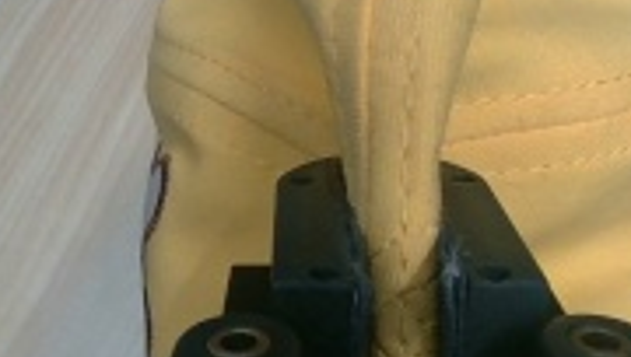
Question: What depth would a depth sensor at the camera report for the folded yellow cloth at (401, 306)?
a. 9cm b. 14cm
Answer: a.

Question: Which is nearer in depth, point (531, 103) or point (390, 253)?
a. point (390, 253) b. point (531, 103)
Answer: a.

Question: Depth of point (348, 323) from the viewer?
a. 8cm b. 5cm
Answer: a.

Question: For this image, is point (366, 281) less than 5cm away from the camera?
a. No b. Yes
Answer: a.

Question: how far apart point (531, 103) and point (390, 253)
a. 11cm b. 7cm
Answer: b.

